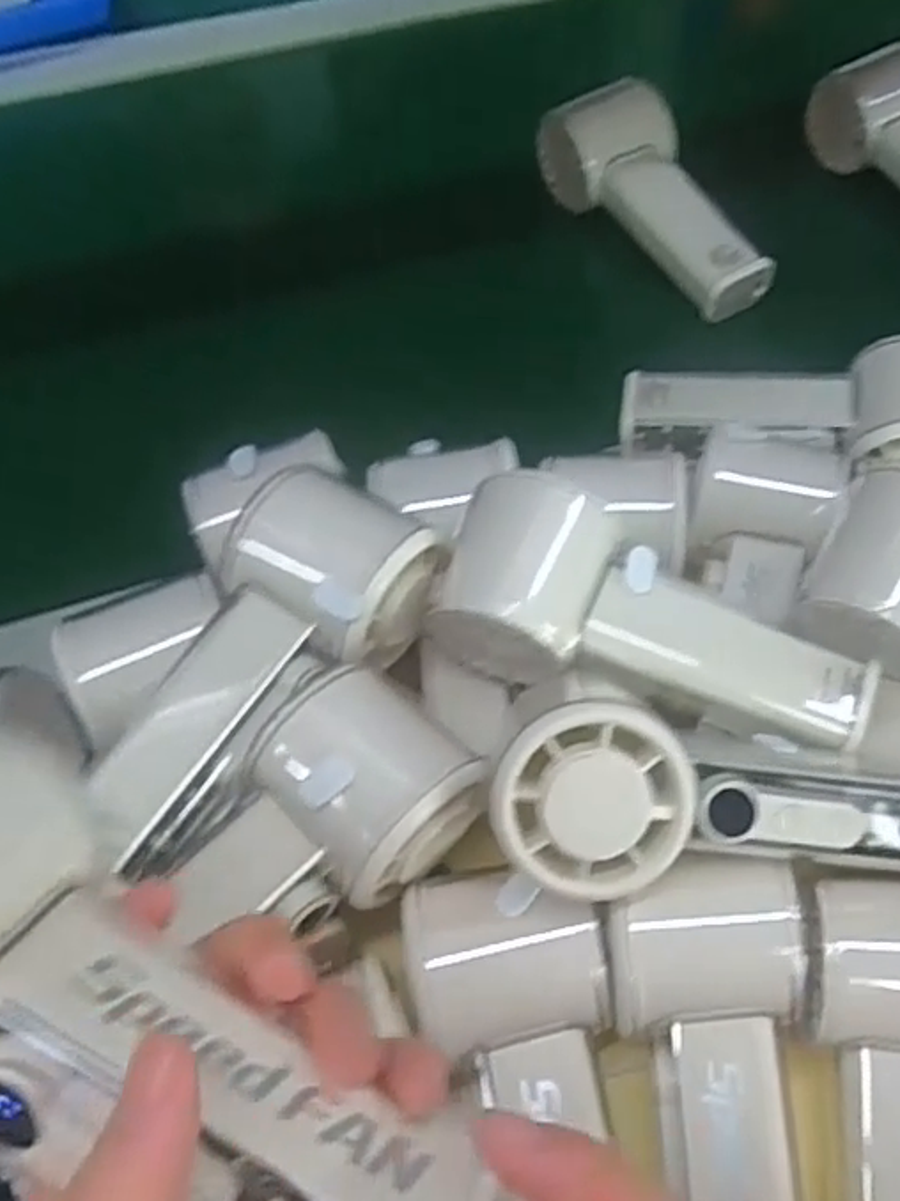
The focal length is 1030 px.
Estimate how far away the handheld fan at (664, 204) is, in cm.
54.3
